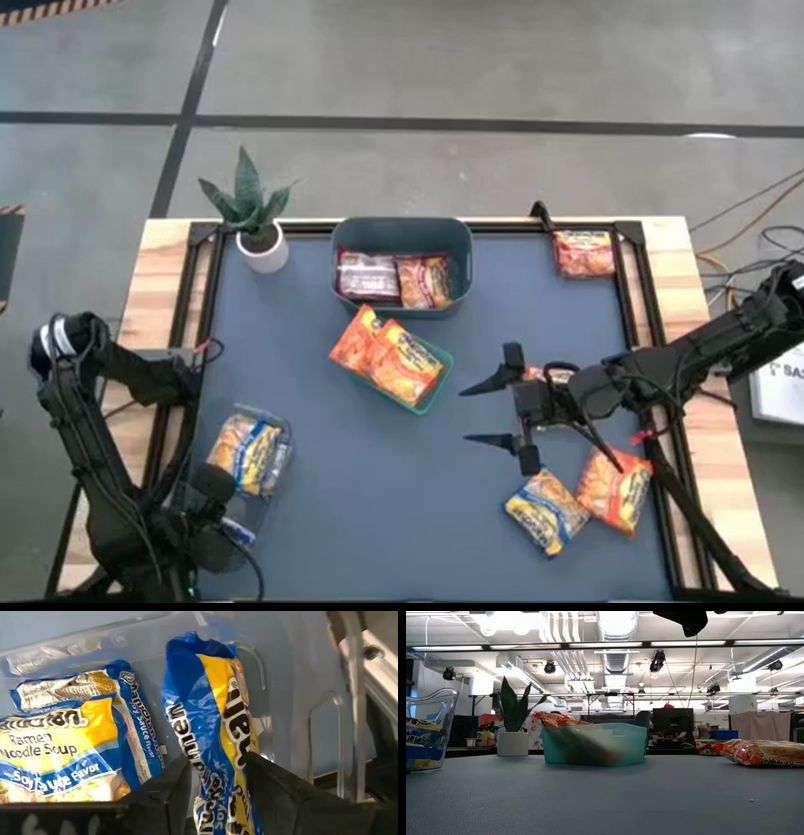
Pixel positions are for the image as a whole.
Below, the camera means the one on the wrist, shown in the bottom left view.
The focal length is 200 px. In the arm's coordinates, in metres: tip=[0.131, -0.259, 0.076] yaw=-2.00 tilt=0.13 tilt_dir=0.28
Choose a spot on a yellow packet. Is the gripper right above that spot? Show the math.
Yellow packet: pixel (208, 729)
Going straight down, the gripper lands at: (219, 759)
Error right in the picture: about -0.006 m
Error up in the picture: about 0.019 m
Picture right, in the arm's axes = (cos(yaw), sin(yaw)) = (cos(-2.00), sin(-2.00)) = (-0.416, -0.909)
Picture up, in the arm's axes = (-sin(yaw), cos(yaw)) = (0.909, -0.416)
Move = error right * picture right + error up * picture up = -0.006 * (-0.416, -0.909) + 0.019 * (0.909, -0.416) = (0.020, -0.002) m
Target = tip + move = (0.131, -0.259) + (0.020, -0.002) = (0.151, -0.261) m
Length of the move = sqrt(0.020^2 + (-0.002)^2) = 0.02010 m
Lined up (within 0.02 m)? 0.02010 >= 0.02, so no
